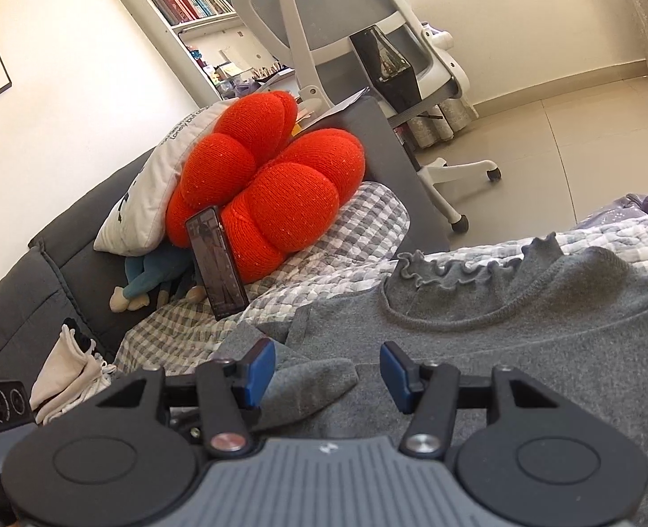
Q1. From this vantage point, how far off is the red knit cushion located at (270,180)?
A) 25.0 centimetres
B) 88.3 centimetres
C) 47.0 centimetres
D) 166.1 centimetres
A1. C

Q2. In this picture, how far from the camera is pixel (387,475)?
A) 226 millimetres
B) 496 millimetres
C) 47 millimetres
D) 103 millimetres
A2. C

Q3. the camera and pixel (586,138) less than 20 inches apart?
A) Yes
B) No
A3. B

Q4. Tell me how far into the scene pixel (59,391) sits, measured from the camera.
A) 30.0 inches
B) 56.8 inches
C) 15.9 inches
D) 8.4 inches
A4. C

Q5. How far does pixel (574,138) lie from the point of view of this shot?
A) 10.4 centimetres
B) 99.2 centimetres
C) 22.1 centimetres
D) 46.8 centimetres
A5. B

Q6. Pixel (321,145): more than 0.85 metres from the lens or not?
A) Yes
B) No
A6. B

